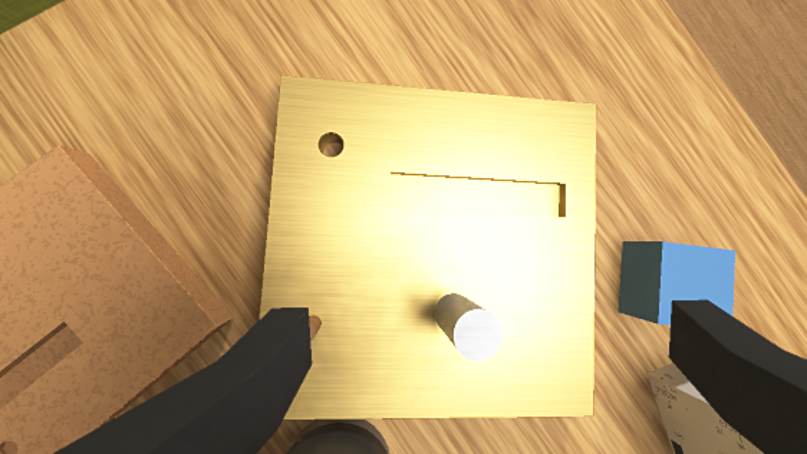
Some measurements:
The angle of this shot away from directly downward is 4°.
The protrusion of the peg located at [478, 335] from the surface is 6.9 centimetres.
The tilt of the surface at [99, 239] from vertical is 90°.
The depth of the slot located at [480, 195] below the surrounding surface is 1.1 centimetres.
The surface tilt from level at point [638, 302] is 90°.
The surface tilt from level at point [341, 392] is 0°.
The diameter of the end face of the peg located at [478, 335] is 2.3 centimetres.
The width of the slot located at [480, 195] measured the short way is 2.2 centimetres.
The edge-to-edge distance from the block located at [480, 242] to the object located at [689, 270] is 3.2 centimetres.
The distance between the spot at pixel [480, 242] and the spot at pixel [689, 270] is 12.9 centimetres.
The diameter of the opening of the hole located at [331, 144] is 1.5 centimetres.
